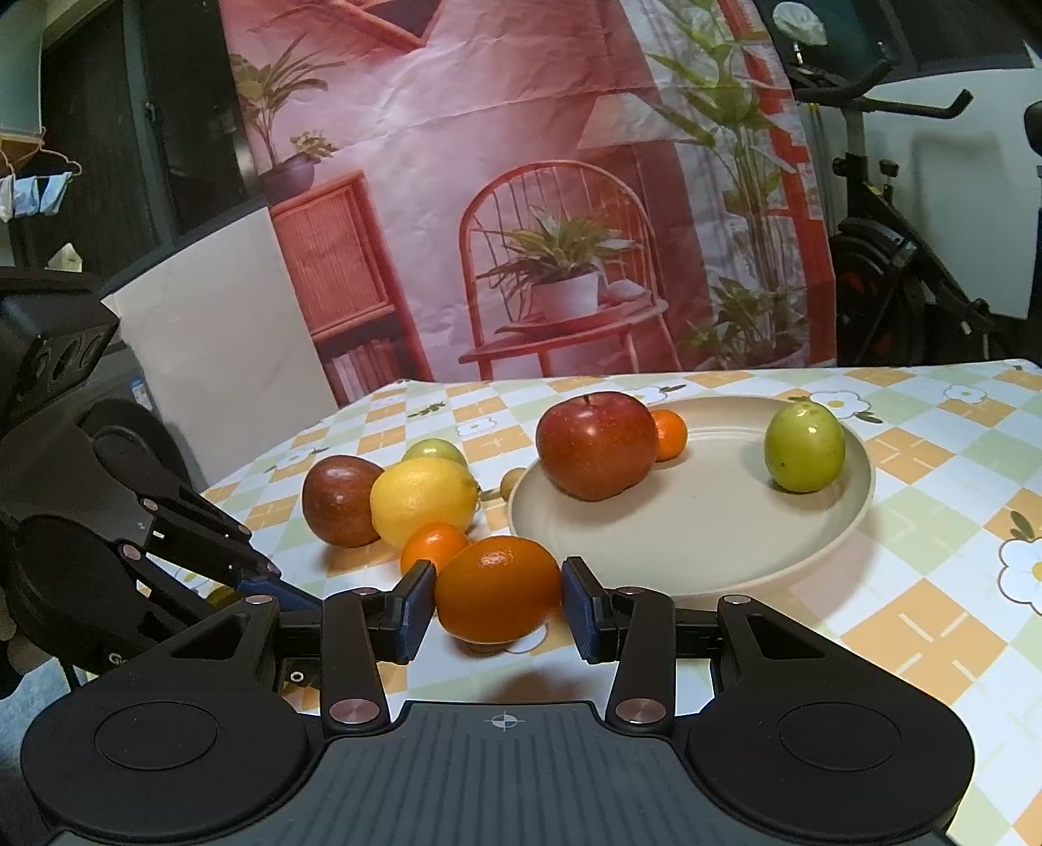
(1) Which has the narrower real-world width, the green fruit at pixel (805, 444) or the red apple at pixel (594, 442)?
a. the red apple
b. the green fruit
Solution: b. the green fruit
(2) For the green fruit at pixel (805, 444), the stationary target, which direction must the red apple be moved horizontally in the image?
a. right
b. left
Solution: a. right
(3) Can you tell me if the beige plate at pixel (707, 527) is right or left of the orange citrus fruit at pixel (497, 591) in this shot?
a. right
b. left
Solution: a. right
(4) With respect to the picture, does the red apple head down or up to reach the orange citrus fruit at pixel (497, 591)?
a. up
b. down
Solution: b. down
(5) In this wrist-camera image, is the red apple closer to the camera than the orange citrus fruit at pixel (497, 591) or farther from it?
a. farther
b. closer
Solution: a. farther
